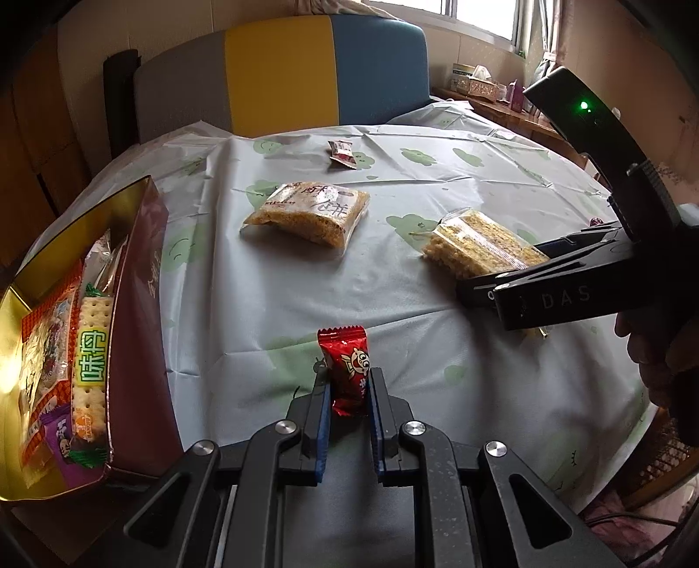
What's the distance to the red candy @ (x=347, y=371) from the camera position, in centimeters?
10.2 centimeters
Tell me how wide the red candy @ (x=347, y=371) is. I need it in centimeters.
1.6 centimeters
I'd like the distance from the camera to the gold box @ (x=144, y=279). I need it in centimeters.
13.1 centimeters
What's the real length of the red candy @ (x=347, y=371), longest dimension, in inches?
1.5 inches
